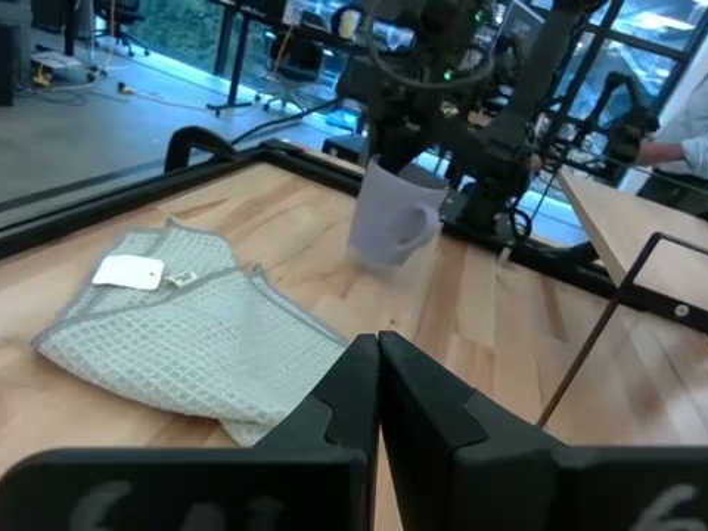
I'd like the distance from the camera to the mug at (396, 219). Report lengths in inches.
The mug at (396, 219) sits about 19.6in away.
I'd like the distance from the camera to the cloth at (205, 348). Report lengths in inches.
The cloth at (205, 348) sits about 12.4in away.
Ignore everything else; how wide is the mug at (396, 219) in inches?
It measures about 3.6in.
